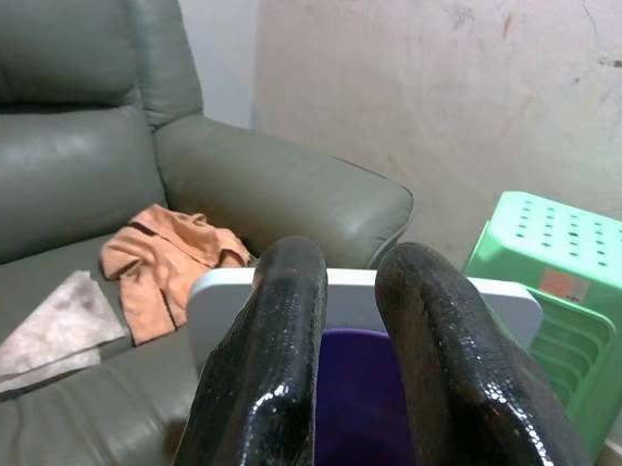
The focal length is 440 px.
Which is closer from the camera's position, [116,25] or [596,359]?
[596,359]

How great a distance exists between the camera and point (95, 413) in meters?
0.53

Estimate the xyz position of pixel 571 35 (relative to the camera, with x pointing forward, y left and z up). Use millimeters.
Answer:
(825, -503, 382)

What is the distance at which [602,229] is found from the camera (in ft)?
2.46

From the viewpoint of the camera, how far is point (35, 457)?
18.69 inches

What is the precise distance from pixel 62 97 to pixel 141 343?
0.52 meters

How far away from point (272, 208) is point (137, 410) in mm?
406

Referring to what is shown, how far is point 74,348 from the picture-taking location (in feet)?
2.02

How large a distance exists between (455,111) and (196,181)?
615 millimetres

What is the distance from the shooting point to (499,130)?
0.96 m

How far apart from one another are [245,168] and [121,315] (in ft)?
1.16

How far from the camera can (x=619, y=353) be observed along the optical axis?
2.108 feet

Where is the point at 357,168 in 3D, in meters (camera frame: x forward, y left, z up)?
(0.877, -0.093, 0.128)

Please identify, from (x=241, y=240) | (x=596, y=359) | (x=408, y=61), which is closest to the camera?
(x=596, y=359)

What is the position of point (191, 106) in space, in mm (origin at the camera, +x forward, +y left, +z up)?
(1040, 280, 298)

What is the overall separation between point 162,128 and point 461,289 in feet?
3.30

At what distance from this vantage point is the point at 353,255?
73.3 centimetres

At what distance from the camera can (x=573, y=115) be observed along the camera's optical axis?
2.816 ft

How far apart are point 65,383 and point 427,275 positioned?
614mm

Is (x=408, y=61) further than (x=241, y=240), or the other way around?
(x=408, y=61)

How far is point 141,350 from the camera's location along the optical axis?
629 millimetres

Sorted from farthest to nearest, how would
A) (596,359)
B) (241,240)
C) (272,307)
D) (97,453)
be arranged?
(241,240), (596,359), (97,453), (272,307)

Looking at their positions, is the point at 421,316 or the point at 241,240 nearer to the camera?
the point at 421,316
